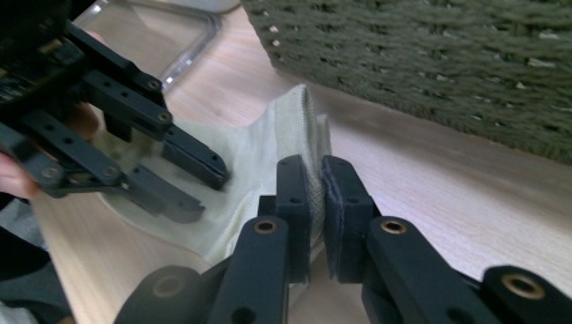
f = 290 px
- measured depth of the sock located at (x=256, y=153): 17.4 centimetres
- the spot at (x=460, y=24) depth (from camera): 10.2 centimetres
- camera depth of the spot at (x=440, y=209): 12.7 centimetres
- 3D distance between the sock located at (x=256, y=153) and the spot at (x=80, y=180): 8.9 centimetres
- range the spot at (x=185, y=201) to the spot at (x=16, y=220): 167.7 centimetres
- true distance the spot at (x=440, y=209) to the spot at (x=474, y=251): 2.0 centimetres
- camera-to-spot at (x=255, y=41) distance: 24.4 centimetres
